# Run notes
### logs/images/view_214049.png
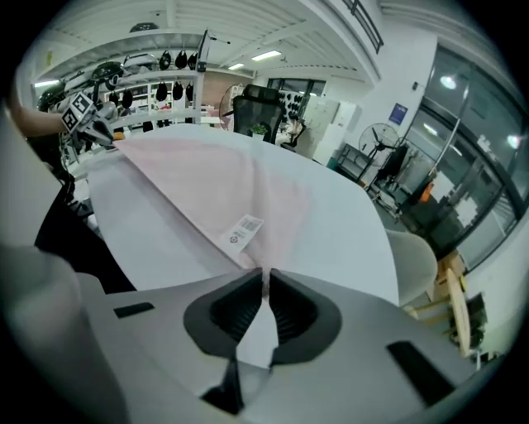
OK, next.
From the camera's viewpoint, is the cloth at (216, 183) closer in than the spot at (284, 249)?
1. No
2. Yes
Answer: 1.
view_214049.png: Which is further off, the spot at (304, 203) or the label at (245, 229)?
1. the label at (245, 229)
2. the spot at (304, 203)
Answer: 2.
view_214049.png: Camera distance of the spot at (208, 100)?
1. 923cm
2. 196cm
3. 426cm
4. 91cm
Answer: 3.
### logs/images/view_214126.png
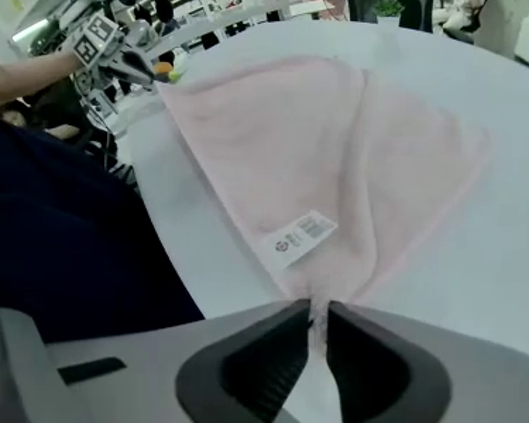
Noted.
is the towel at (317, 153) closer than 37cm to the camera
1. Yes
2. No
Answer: 1.
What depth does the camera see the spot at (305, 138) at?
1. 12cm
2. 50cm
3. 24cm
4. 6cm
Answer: 3.
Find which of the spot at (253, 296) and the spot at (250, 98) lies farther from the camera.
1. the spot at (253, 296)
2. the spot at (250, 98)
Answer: 2.
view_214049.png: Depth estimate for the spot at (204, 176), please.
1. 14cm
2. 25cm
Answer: 2.
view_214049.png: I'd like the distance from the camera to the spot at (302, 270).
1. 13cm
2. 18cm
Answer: 2.
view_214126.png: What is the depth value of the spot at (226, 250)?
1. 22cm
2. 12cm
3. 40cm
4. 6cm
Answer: 1.
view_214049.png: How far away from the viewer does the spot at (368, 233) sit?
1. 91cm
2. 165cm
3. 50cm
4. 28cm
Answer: 4.
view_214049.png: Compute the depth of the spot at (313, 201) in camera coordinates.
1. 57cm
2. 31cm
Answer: 2.
